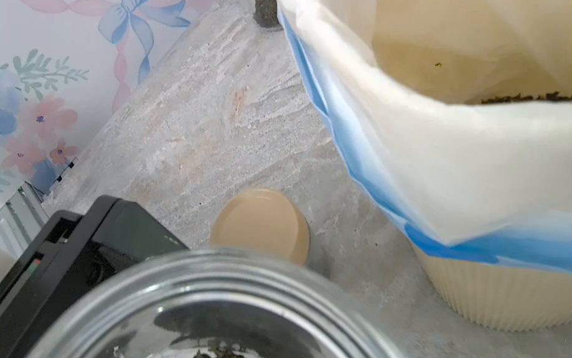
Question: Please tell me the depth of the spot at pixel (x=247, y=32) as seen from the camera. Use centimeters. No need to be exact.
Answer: Roughly 65 cm.

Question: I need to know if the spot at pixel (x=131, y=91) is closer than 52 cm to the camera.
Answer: nope

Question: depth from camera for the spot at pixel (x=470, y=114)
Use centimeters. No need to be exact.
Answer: The depth is 12 cm.

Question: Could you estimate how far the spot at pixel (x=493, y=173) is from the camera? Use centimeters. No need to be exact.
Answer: 13 cm, roughly.

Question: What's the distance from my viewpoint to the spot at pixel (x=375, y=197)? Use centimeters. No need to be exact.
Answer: Roughly 19 cm from the viewpoint.

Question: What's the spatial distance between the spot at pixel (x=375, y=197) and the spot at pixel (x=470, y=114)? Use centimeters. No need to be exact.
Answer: It comes to 7 cm.

